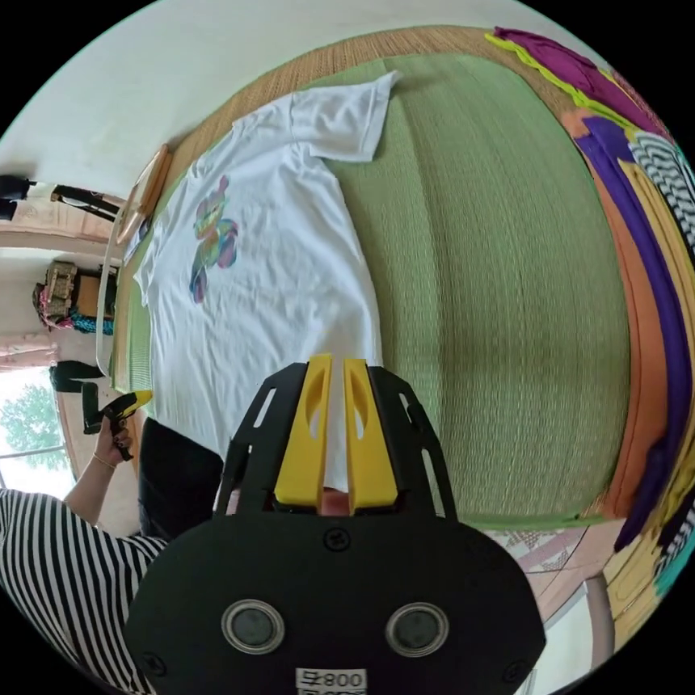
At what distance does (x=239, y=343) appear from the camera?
284 mm

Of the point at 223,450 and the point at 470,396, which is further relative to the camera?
the point at 223,450

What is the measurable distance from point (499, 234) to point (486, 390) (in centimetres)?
13.7

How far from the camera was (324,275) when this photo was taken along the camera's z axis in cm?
23.0

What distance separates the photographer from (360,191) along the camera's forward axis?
21.8cm

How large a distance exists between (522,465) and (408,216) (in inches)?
9.80

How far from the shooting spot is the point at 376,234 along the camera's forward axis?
0.688 feet

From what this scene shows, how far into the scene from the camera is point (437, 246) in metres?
0.185

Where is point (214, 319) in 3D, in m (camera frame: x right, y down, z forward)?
(-0.204, -0.046, 0.312)

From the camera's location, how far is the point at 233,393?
28.6 centimetres

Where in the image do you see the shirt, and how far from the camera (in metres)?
(271, 294), 0.263 metres

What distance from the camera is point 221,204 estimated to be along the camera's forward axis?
1.079 ft

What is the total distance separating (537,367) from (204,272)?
462mm

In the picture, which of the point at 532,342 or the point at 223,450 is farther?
the point at 223,450

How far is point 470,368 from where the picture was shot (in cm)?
17.2

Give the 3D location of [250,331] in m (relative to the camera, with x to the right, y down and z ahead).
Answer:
(-0.124, -0.022, 0.275)

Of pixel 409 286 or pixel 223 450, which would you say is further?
pixel 223 450

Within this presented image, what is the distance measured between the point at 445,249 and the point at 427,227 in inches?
1.09
